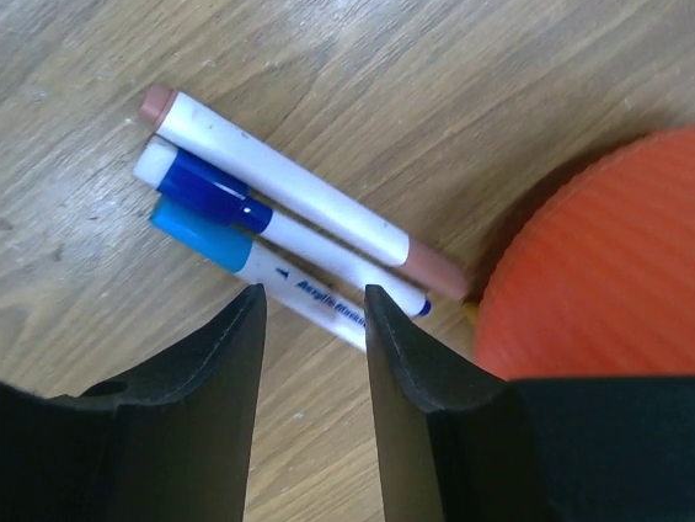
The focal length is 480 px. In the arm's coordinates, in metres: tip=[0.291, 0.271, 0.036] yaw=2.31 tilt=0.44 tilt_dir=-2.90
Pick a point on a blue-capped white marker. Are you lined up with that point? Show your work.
Blue-capped white marker: at (191, 182)
Going straight down, the gripper lands at: (305, 272)
Error right in the image: about -0.031 m
Error up in the image: about 0.037 m
Image right, in the arm's axes = (cos(yaw), sin(yaw)) = (cos(2.31), sin(2.31)) = (-0.674, 0.739)
Image up, in the arm's axes = (-sin(yaw), cos(yaw)) = (-0.739, -0.674)
Move = error right * image right + error up * image up = -0.031 * (-0.674, 0.739) + 0.037 * (-0.739, -0.674) = (-0.006, -0.048) m
Goal = tip + move = (0.291, 0.271) + (-0.006, -0.048) = (0.285, 0.223) m
Length of the move = sqrt((-0.006)^2 + (-0.048)^2) = 0.048 m
Lined up (within 0.02 m)? 0.048 >= 0.02, so no
